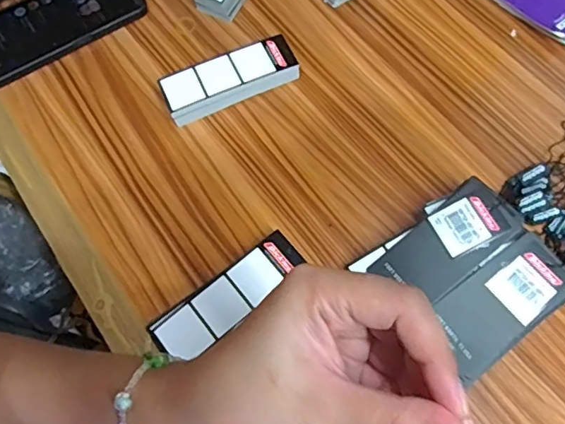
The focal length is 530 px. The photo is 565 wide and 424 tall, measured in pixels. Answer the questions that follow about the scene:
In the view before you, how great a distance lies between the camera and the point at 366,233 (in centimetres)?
43.0

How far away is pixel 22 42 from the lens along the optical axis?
487mm

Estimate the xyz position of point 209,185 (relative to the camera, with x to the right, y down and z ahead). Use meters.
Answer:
(-0.063, -0.024, 0.453)

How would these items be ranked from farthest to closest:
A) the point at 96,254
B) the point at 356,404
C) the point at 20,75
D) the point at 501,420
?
the point at 20,75 > the point at 96,254 > the point at 501,420 > the point at 356,404

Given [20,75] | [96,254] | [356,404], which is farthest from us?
[20,75]

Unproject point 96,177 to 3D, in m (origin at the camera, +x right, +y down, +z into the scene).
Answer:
(-0.160, -0.031, 0.451)

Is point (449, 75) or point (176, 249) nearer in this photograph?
point (176, 249)

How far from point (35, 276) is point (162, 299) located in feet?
0.980

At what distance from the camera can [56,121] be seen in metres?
0.470

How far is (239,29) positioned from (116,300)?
0.918ft

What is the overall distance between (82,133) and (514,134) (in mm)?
385

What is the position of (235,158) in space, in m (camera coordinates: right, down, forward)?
(-0.042, -0.048, 0.464)

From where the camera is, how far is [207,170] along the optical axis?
1.501 feet

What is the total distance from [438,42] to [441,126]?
0.315ft

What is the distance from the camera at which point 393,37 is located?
1.682 ft

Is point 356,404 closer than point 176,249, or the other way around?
point 356,404

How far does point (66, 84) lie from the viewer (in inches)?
19.14

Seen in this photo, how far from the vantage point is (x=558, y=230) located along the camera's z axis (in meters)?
0.429

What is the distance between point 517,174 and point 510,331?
13.4 cm

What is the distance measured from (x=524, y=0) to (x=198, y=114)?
48.3 centimetres

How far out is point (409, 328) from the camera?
19.0 cm

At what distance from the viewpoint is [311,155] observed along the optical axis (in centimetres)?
46.3

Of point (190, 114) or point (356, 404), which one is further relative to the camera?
point (190, 114)
